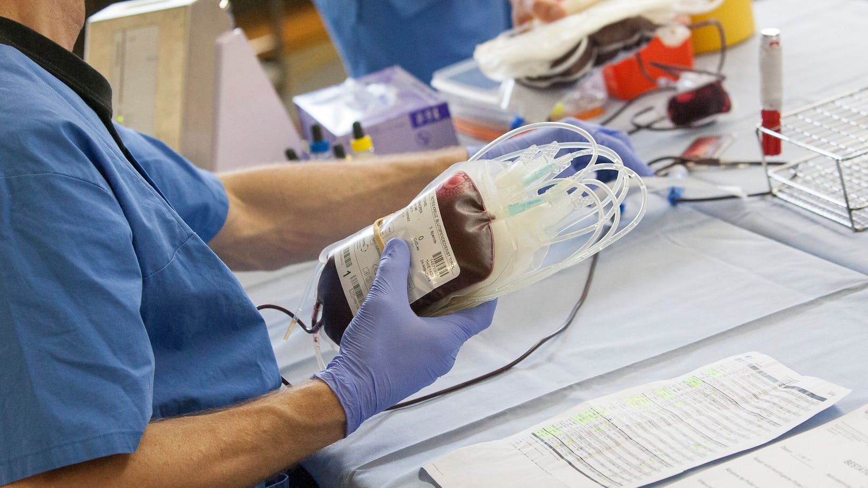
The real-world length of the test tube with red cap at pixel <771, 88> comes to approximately 13 centimetres.
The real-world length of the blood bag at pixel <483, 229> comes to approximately 30 centimetres.
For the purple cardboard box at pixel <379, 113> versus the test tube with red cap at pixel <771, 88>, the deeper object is the purple cardboard box.
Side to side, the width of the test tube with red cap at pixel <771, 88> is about 2 centimetres.
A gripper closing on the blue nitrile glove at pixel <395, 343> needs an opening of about 8 centimetres.
